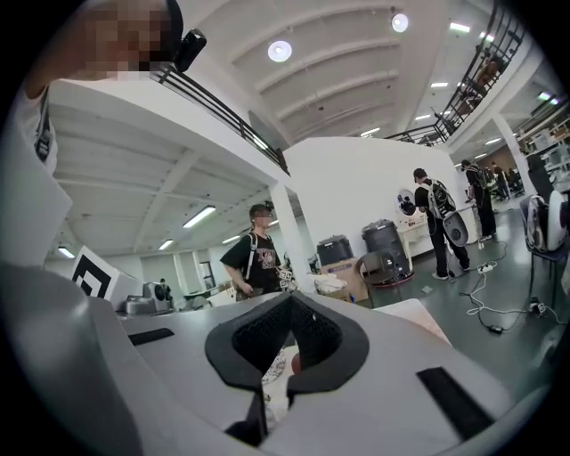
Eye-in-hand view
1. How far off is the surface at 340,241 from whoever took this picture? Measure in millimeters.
Maybe 2076 millimeters.
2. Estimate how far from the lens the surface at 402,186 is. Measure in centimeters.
The surface at 402,186 sits about 223.7 centimeters away.
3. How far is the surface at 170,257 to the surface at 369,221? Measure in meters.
Estimated: 6.426 meters.
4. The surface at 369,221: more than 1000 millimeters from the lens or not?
yes
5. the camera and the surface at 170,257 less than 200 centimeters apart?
no
